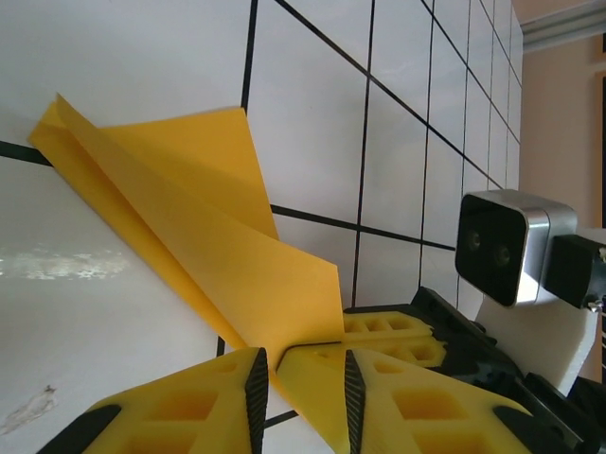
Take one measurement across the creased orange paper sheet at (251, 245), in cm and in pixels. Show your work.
True size ≈ 10.8 cm
Endpoints: (134, 124), (341, 337)
Size in the image = √((341 - 134)² + (337 - 124)²) = 297 px
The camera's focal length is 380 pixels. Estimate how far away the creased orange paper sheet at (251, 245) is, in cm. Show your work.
Depth = focal length · true size / size in the image = 380 · 10.8 / 297 = 13.8 cm
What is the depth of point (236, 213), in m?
0.159
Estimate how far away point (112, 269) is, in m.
0.120
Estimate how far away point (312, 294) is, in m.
0.133
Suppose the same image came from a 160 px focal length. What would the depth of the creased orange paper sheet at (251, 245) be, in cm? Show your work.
Depth = focal length · true size / size in the image = 160 · 10.8 / 297 = 5.8 cm
